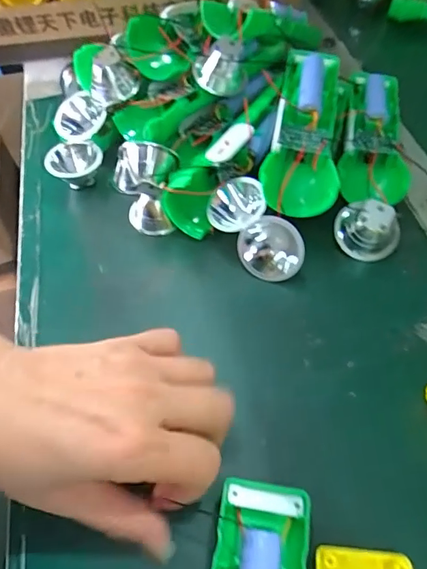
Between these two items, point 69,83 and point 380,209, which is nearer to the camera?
point 380,209

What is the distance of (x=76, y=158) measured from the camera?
0.364 m

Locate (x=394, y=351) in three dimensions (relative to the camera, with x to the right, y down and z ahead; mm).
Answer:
(112, 42, 279)

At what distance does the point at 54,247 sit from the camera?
0.342 meters

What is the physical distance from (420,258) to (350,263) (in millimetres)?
51

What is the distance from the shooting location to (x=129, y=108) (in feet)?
1.164

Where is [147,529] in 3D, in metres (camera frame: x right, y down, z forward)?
(-0.031, 0.116, 0.212)

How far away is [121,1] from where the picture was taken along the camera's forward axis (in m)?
0.437

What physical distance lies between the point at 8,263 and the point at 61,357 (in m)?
0.394

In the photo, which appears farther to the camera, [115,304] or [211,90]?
[211,90]

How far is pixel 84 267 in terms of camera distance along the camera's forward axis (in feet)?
1.087

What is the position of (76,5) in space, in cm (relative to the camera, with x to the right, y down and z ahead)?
(-13.3, -27.0, 43.4)

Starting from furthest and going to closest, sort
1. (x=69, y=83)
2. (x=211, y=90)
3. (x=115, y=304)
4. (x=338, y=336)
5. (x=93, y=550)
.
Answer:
(x=69, y=83) → (x=211, y=90) → (x=115, y=304) → (x=338, y=336) → (x=93, y=550)

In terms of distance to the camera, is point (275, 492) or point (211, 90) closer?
point (275, 492)

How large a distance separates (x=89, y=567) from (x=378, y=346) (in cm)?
20.5

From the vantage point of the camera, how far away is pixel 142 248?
1.102 ft

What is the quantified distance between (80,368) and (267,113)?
25.4cm

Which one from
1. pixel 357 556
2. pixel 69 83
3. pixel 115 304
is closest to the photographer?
pixel 357 556

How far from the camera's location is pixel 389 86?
0.398 m

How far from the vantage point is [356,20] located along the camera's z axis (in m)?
0.539

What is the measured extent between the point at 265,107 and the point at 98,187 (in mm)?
151

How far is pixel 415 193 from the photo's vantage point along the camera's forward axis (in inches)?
13.53

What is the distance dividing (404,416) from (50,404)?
0.625 ft
